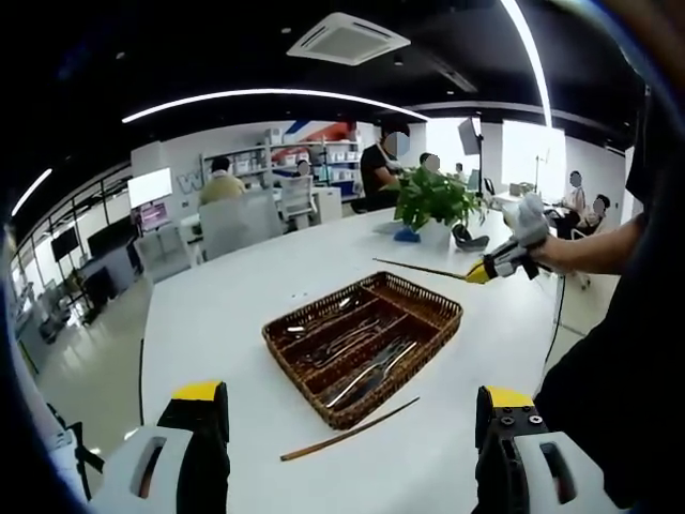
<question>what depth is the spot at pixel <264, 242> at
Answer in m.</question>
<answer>1.056 metres</answer>
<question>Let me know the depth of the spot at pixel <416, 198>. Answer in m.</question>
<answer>0.788 metres</answer>
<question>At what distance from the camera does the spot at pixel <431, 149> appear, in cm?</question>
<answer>465.8 centimetres</answer>
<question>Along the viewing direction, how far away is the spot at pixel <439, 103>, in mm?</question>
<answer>3612 millimetres</answer>
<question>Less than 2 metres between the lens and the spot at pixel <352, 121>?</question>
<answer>no</answer>
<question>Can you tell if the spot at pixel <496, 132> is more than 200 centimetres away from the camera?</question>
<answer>yes</answer>
